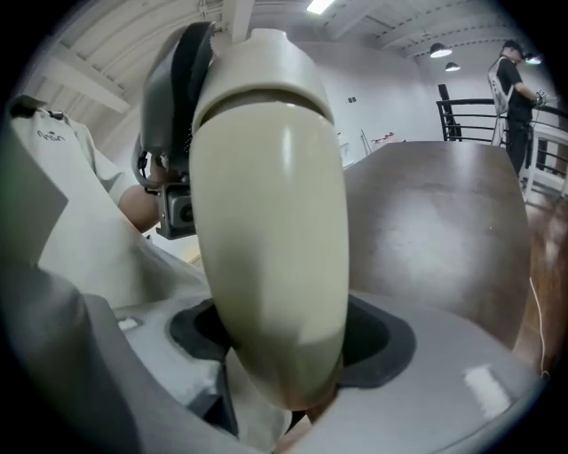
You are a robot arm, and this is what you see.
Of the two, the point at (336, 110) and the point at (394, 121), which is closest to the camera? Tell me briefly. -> The point at (336, 110), by the look of it.
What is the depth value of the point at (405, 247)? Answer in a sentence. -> I'd say 0.8 feet.
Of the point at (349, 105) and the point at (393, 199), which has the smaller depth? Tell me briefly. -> Should be the point at (393, 199).
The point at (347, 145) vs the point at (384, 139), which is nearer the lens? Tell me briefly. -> Should be the point at (347, 145).
